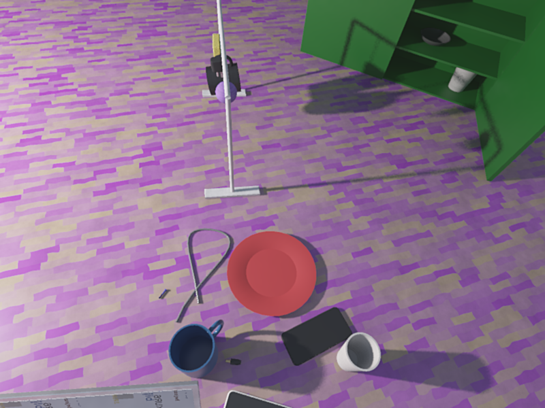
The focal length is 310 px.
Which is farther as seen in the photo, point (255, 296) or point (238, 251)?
point (238, 251)

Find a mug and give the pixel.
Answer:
[195, 349]

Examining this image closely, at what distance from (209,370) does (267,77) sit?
106.1 cm

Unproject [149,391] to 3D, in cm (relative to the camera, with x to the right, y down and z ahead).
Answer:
(-19.2, 29.3, 48.5)

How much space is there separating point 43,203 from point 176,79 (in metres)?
0.65

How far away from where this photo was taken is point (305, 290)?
762 mm

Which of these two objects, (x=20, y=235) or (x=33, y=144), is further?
(x=33, y=144)

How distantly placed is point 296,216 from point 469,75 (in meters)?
0.94

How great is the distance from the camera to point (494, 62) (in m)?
1.19

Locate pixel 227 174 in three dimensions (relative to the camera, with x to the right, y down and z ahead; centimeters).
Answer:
(-14.0, -9.2, 96.2)

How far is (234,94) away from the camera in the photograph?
696 mm

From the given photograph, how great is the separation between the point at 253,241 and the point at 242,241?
29 mm

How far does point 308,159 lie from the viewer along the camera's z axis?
1024 mm

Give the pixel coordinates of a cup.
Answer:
[359,353]

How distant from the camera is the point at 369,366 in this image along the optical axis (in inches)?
23.97

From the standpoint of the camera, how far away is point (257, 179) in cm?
95.9

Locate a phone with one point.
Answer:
(315, 336)

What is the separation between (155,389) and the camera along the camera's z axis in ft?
1.59

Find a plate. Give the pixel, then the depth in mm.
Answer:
(271, 273), 788 mm

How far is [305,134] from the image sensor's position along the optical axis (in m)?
1.09

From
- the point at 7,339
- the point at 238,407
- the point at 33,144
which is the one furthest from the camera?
the point at 33,144
